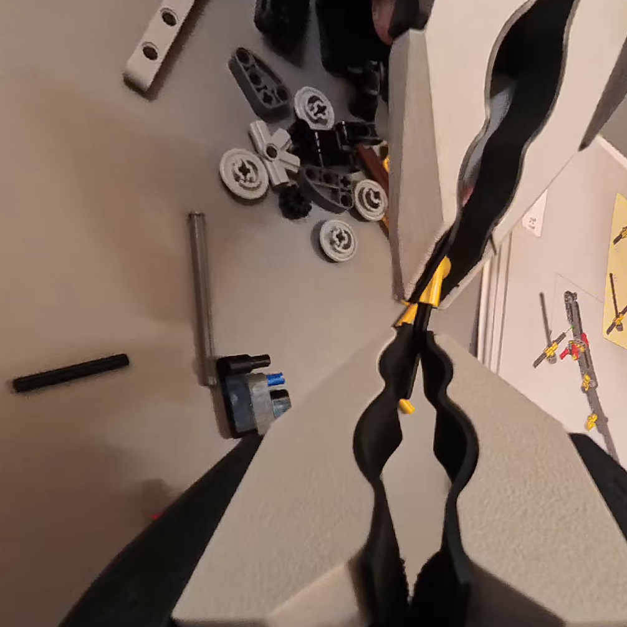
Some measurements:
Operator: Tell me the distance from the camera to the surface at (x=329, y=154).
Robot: The depth is 0.24 m.
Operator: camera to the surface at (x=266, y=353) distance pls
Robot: Close to 0.21 m.
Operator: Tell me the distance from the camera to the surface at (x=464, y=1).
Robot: Maybe 0.12 m.
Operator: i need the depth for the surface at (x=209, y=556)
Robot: Around 0.07 m.
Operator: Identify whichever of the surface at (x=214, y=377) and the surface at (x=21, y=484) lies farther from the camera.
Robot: The surface at (x=214, y=377) lies farther out.
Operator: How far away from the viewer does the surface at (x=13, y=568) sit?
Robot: I'd say 0.17 m.
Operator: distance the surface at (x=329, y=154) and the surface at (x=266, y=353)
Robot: Roughly 0.09 m in a straight line.
